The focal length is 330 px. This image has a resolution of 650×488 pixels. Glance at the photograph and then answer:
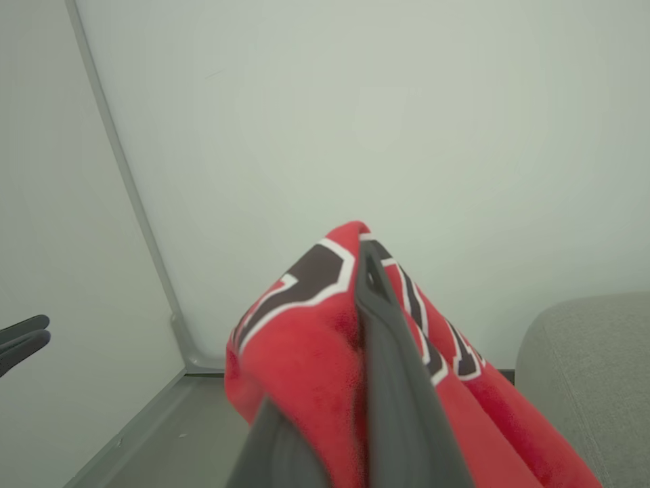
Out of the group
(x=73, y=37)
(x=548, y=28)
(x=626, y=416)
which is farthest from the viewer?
(x=73, y=37)

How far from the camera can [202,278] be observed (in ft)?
3.286

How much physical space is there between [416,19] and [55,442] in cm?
109.9

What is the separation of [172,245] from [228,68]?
0.531 m

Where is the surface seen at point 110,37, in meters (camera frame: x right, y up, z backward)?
(-0.475, 0.457, -0.773)

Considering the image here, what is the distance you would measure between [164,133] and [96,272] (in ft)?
1.283

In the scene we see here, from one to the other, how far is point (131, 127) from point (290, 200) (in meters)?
0.438

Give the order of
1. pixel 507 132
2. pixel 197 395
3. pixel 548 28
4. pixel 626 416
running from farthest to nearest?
pixel 197 395
pixel 507 132
pixel 548 28
pixel 626 416

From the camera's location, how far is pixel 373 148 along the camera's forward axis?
0.667 m

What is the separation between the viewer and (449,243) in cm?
74.1

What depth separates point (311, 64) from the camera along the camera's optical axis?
65.0cm

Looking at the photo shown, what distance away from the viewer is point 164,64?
2.436 ft

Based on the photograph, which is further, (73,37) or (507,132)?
(73,37)

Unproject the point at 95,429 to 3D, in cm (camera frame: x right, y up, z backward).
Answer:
(-54.9, -44.1, -76.7)

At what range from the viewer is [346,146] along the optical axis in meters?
0.680

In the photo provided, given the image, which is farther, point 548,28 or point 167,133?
point 167,133

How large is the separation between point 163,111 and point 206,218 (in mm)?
252

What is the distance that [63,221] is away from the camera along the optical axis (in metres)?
0.728

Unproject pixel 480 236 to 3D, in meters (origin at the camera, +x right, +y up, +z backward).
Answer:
(0.334, 0.017, -0.714)

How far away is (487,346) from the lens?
0.773 meters

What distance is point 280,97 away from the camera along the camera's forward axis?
685 millimetres

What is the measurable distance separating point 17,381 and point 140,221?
49.0cm

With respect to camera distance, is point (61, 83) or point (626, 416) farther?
point (61, 83)
